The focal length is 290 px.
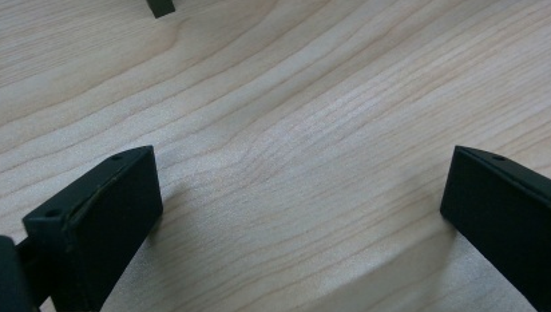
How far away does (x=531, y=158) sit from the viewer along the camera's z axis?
0.460ft

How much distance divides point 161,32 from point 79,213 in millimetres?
147

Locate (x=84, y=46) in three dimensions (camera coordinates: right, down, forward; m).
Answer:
(-0.113, -0.065, 0.171)

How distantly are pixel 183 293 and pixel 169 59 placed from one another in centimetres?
12.4

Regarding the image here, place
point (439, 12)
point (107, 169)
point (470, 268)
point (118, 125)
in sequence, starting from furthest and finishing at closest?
point (439, 12), point (118, 125), point (470, 268), point (107, 169)

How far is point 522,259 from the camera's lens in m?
0.071

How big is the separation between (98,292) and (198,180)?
72 millimetres

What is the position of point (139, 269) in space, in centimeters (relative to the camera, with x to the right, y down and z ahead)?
(-5.3, 4.4, 11.3)

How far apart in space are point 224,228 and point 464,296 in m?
0.102

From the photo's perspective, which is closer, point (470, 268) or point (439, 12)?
point (470, 268)

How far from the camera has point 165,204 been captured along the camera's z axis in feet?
0.429

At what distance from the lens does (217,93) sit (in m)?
0.157

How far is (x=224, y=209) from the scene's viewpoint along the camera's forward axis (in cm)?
13.0

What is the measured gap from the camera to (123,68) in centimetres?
16.4

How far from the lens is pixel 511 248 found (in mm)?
74

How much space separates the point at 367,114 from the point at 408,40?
0.061 metres

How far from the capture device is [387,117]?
15.0cm

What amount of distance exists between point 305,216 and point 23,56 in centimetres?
18.4

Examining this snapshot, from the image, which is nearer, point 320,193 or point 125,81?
point 320,193

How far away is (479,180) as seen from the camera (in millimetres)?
80

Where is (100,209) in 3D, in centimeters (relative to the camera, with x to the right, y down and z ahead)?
(-4.0, 1.2, 6.7)

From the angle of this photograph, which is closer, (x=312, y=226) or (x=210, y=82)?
(x=312, y=226)

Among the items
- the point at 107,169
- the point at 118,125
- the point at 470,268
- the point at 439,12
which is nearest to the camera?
the point at 107,169
